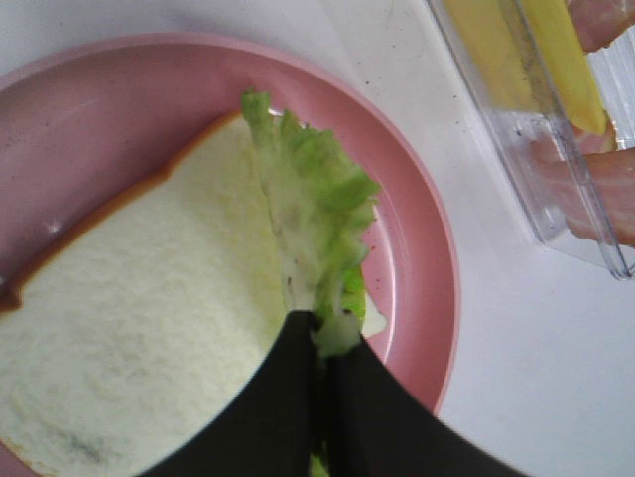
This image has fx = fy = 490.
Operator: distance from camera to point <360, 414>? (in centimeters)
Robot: 7.4 cm.
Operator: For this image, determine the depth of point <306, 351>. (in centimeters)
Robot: 9.5 cm.
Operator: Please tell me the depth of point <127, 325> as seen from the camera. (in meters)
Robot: 0.168 m.
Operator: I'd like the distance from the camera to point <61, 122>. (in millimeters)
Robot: 168 mm.
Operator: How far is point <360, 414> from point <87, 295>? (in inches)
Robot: 4.7 in.
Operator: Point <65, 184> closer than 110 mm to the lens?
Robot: No.
